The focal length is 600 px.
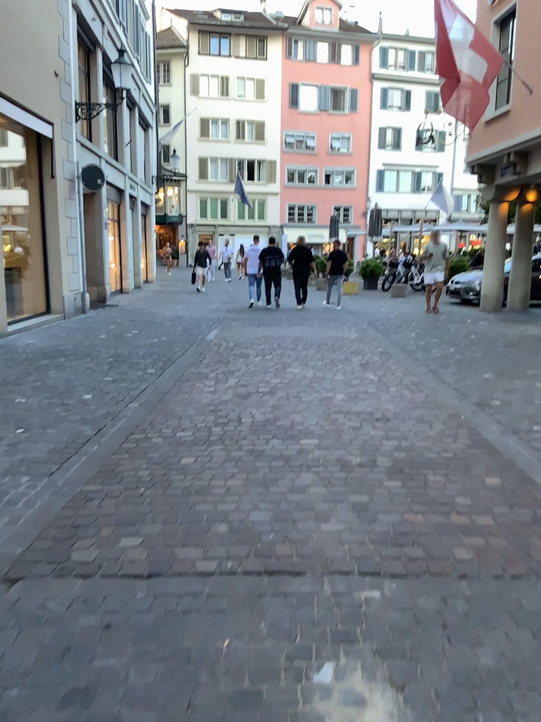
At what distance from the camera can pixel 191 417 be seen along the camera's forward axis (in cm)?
470

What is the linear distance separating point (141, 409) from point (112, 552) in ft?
8.15

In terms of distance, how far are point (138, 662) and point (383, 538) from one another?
124 cm

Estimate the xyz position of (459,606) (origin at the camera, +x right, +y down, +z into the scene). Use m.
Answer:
(0.69, 0.91, 2.16)

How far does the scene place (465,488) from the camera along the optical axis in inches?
129

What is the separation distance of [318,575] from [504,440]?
2.35 metres

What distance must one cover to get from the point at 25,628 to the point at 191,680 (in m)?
0.66

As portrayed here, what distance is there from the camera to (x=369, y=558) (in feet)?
8.22

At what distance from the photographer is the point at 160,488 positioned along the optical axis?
10.8 ft

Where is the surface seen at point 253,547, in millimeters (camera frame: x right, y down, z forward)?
(-69, 845, 2598)

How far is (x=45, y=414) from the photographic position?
471 centimetres

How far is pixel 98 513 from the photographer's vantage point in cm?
298

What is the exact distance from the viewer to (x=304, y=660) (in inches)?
72.9

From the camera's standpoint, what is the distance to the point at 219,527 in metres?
2.80

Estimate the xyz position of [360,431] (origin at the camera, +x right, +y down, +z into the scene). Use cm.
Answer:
(66, 56, 430)

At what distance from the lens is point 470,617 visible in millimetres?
2084

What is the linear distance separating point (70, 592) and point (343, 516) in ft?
4.24
